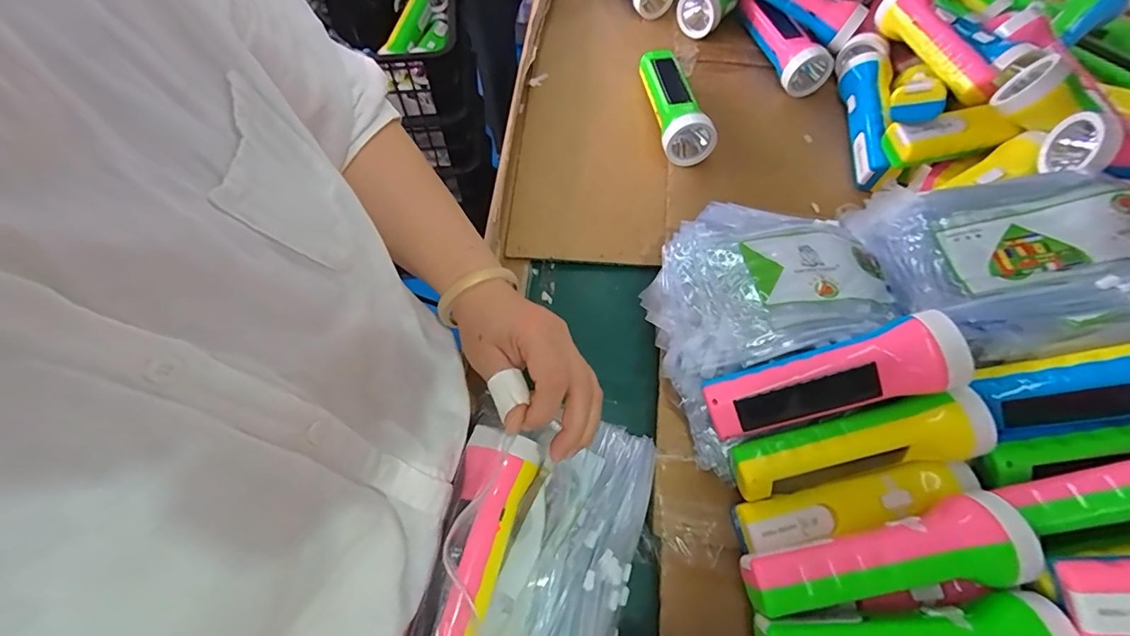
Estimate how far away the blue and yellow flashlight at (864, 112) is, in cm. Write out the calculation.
Endpoints: (859, 33), (877, 189)
Actual size ≈ 17.5 cm
Apparent size = √((877 − 859)² + (189 − 33)²) = 157 px
Focal length ≈ 480 px
Distance from the camera = focal length × actual size / apparent size = 480 × 17.5 / 157 = 53.5 cm
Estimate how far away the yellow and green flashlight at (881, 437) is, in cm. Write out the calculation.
Endpoints: (733, 468), (993, 418)
Actual size ≈ 18.3 cm
Apparent size = √((993 − 733)² + (468 − 418)²) = 265 px
Distance from the camera = focal length × actual size / apparent size = 480 × 18.3 / 265 = 33.1 cm
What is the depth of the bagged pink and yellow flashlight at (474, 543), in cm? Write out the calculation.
Endpoints: (510, 436), (443, 635)
Actual size ≈ 13.7 cm
Apparent size = √((510 − 443)² + (635 − 436)²) = 210 px
Distance from the camera = focal length × actual size / apparent size = 480 × 13.7 / 210 = 31.3 cm
